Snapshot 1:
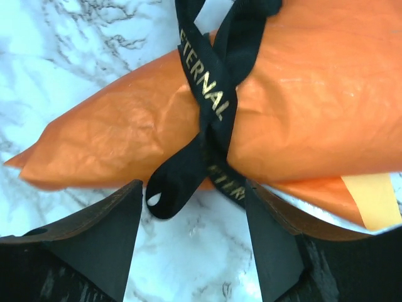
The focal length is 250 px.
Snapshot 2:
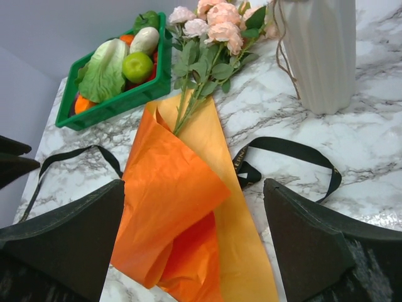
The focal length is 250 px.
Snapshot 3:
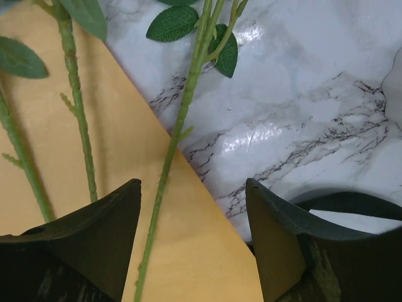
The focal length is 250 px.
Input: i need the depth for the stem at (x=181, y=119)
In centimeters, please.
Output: Around 16.8 cm.
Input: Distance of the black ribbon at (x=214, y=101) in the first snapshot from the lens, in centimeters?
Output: Around 13.9 cm.
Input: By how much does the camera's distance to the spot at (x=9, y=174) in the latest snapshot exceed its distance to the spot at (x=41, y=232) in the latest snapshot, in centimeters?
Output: Around 8.8 cm.
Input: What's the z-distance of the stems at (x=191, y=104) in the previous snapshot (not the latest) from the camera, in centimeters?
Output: Around 51.9 cm.
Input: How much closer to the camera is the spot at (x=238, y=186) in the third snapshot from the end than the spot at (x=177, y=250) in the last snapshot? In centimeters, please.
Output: 3.5 cm.
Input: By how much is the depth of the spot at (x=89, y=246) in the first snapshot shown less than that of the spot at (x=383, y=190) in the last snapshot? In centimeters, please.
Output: 13.8 cm.
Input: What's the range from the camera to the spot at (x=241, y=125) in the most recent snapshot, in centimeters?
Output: Around 17.8 cm.
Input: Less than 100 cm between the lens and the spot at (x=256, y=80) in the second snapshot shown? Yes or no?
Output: Yes.
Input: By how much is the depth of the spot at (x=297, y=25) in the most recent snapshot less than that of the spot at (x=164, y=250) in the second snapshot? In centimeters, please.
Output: 17.3 cm.
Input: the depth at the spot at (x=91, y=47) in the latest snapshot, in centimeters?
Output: Around 14.6 cm.
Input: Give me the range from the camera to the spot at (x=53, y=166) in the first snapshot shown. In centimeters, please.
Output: Around 15.9 cm.
